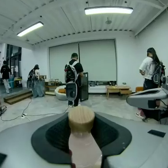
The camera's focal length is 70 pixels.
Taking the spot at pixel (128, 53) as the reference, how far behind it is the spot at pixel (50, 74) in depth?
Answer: 0.96m
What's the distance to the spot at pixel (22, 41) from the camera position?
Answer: 2.54m
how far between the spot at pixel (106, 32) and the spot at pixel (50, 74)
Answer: 3.77m
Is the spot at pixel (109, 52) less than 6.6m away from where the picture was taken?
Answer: yes
